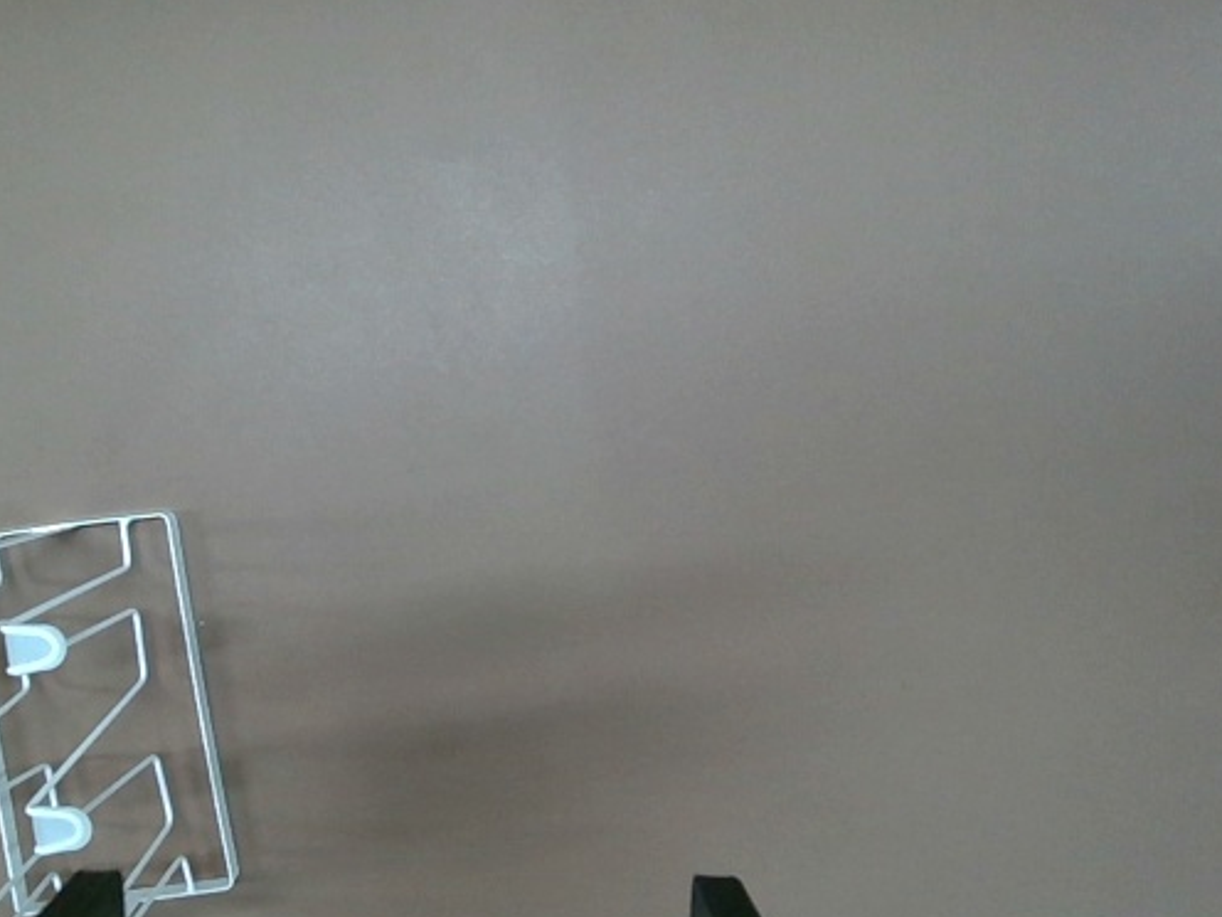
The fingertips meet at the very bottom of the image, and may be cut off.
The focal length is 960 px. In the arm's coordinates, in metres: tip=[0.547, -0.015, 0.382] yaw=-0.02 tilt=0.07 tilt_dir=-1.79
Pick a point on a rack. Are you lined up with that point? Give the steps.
Rack: at (84, 688)
Spot straight below the gripper: (464, 535)
Offset right in the image: about -0.223 m
Offset up in the image: about -0.086 m
Image right, in the arm's axes = (cos(yaw), sin(yaw)) = (cos(-0.02), sin(-0.02)) = (1.000, -0.020)
Image up, in the arm's axes = (-sin(yaw), cos(yaw)) = (0.020, 1.000)
Move = offset right * image right + offset up * image up = -0.223 * (1.000, -0.020) + (-0.086) * (0.020, 1.000) = (-0.225, -0.082) m
Goal = tip + move = (0.547, -0.015) + (-0.225, -0.082) = (0.322, -0.097) m
Length of the move = sqrt((-0.225)^2 + (-0.082)^2) = 0.239 m
Lined up (within 0.02 m)? 0.239 >= 0.02, so no
